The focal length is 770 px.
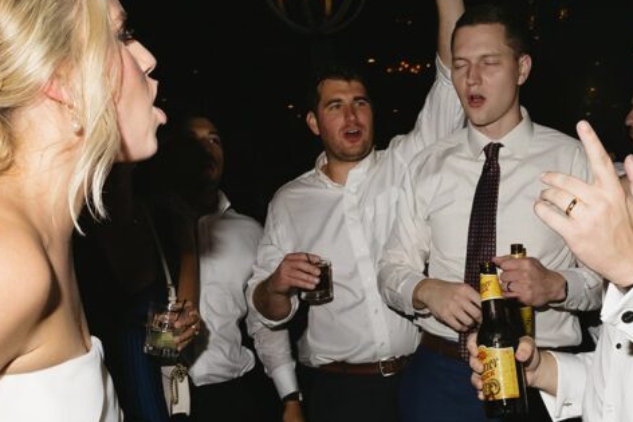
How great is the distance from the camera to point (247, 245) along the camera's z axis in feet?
11.9

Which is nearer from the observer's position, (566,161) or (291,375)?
(566,161)

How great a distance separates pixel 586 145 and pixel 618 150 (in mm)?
4631

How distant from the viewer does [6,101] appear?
4.24 feet

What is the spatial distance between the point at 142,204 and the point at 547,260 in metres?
1.50

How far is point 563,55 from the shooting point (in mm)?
6014

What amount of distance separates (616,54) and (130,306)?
174 inches

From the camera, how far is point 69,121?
1353 mm

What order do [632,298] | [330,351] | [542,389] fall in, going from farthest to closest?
1. [330,351]
2. [542,389]
3. [632,298]

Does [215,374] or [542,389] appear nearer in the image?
[542,389]

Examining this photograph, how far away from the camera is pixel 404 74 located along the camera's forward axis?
7.78 m

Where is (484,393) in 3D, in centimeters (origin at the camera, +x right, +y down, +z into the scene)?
(42, 45, 186)

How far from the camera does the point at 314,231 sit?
3362mm

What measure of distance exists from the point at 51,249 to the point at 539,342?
67.9 inches

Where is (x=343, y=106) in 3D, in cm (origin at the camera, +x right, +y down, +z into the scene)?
(13, -45, 343)

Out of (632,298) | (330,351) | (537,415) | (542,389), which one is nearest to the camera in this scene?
(632,298)

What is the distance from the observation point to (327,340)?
3127mm

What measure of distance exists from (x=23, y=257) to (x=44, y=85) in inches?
13.7

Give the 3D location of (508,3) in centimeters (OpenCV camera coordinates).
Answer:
(161, -171, 642)

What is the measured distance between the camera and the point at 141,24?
771cm

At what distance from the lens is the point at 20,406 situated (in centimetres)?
117

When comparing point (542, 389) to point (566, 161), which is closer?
point (542, 389)

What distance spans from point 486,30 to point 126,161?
168 centimetres
